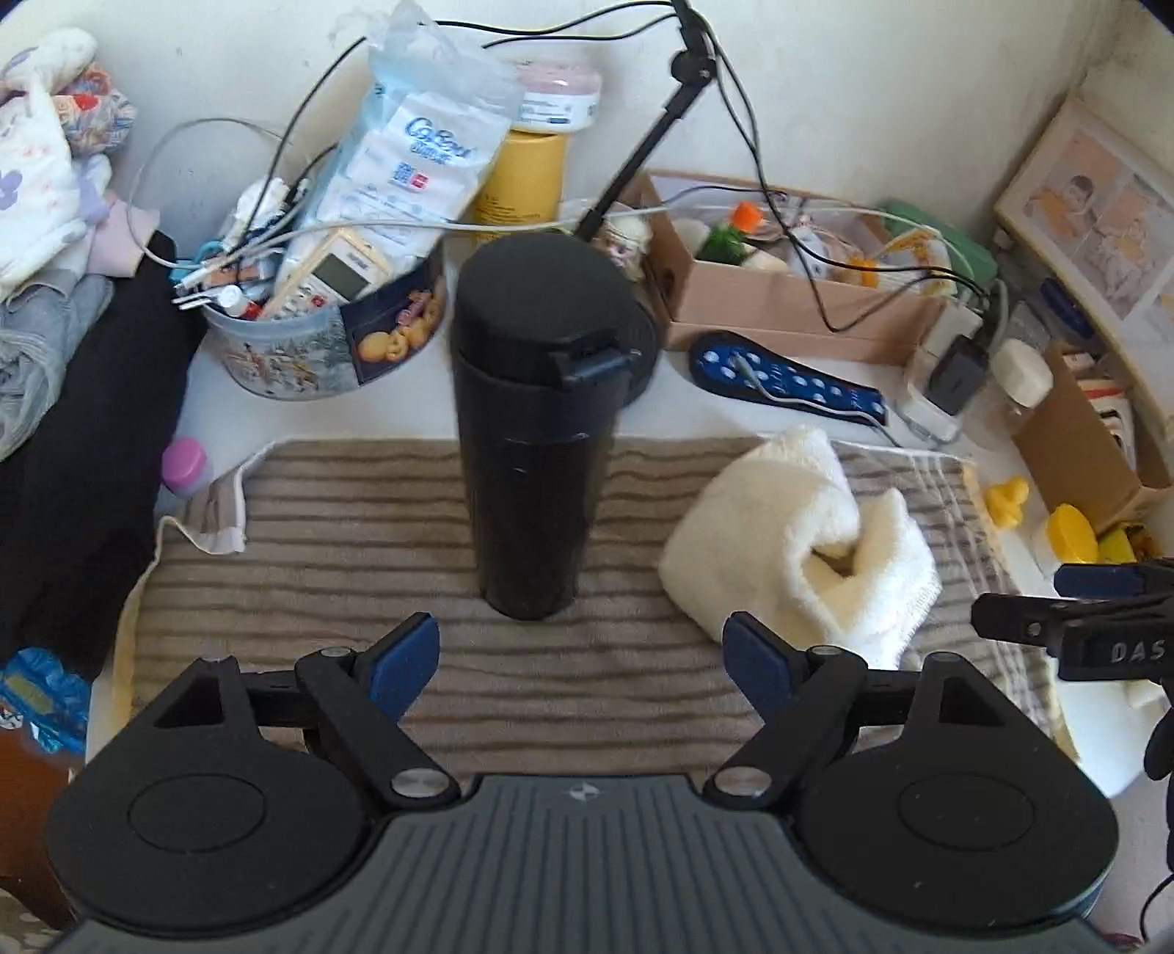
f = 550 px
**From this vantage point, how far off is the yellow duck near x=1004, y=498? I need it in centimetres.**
It's 39.4 cm away.

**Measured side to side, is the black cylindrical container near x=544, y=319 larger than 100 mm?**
no

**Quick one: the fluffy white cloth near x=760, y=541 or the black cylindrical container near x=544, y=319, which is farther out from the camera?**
The fluffy white cloth is further.

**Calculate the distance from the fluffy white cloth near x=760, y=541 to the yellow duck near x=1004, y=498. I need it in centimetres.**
About 31.0 cm, straight-line.

